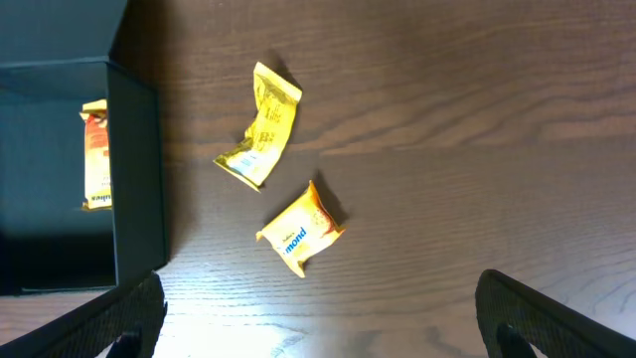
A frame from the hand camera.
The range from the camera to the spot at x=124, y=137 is 28.8 centimeters.
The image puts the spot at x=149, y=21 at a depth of 33.3 centimeters.
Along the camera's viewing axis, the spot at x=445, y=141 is 32.9 centimeters out.
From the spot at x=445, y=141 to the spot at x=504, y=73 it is 9.4 centimeters.
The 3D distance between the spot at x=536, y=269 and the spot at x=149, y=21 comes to 47.3 centimeters.
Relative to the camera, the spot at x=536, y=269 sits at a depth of 32.6 centimeters.
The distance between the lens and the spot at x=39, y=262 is 32.6 centimeters.
